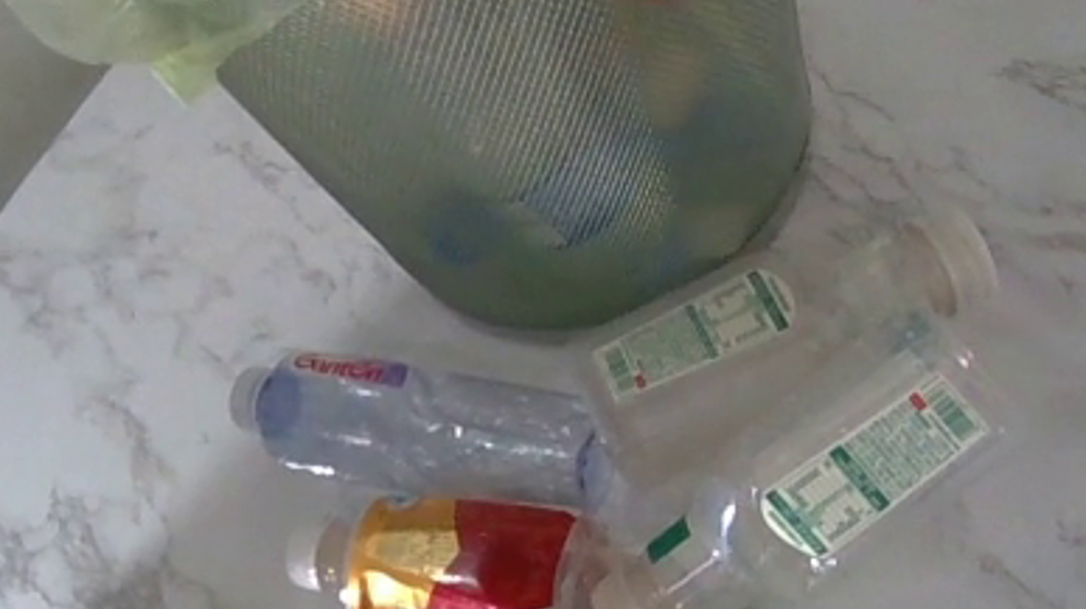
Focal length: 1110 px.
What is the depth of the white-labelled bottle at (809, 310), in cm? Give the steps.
Real span ≈ 16.0 cm
Opposite edges: (601, 430), (969, 220)
Span in the image = √((969 - 601)² + (430 - 220)²) = 424 px
Distance = focal length · real span / span in the image = 1110 · 16.0 / 424 = 41.9 cm
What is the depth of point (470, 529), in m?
0.423
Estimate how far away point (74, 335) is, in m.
0.650
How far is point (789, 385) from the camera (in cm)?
40.6
